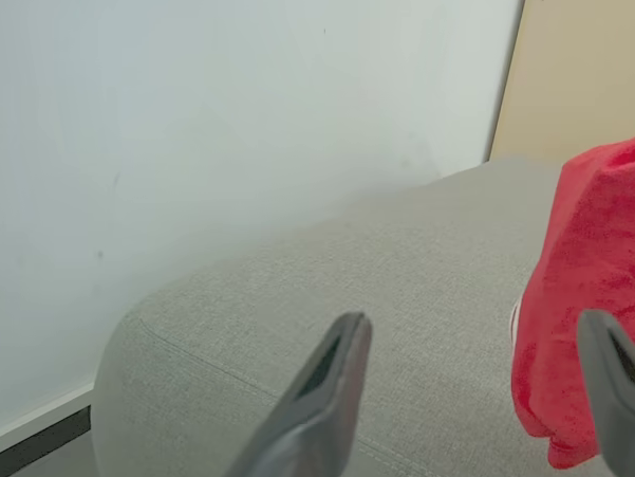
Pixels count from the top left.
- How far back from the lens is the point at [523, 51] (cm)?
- About 138 centimeters
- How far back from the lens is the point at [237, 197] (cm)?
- About 88 centimeters
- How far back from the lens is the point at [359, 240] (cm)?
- About 64 centimeters
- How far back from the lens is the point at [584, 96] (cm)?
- About 131 centimeters
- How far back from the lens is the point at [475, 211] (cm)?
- About 74 centimeters
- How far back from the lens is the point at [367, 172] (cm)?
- About 112 centimeters
